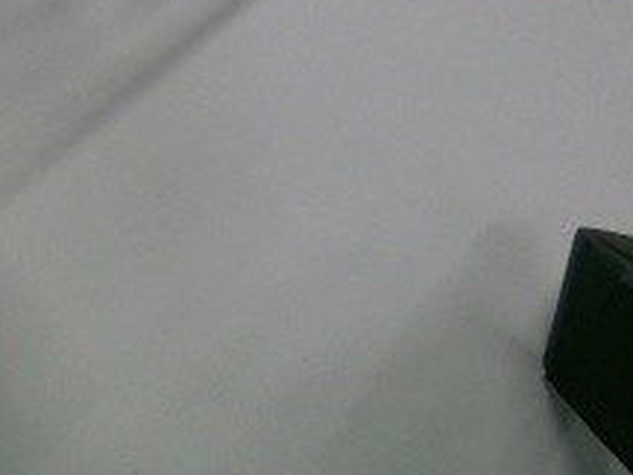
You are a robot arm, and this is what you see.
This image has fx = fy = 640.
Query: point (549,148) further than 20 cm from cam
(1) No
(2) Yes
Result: (1) No
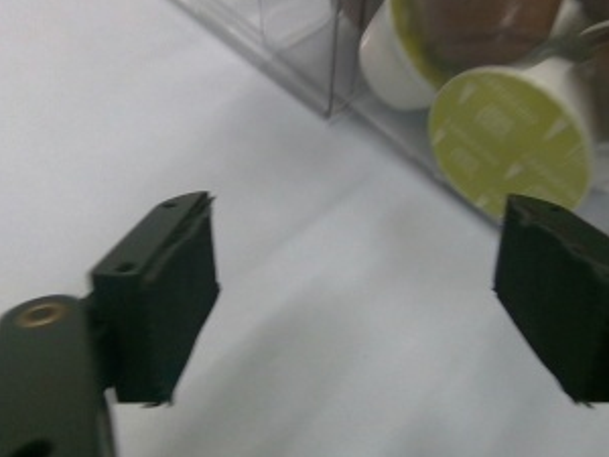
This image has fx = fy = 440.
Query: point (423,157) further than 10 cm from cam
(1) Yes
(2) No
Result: (1) Yes
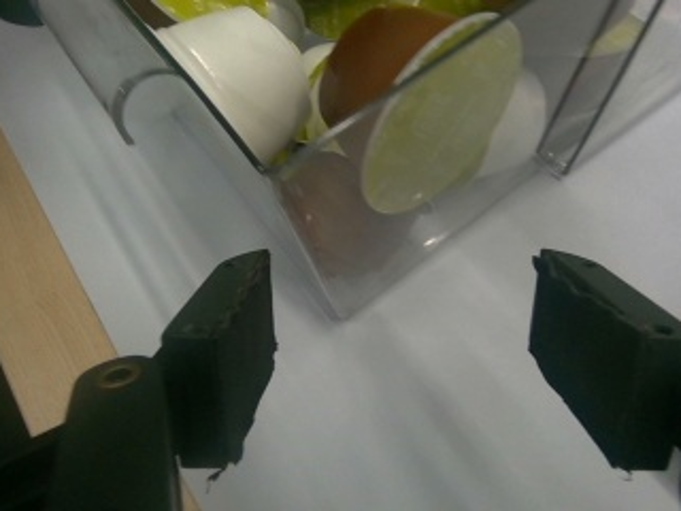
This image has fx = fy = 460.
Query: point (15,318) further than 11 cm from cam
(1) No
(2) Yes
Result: (2) Yes
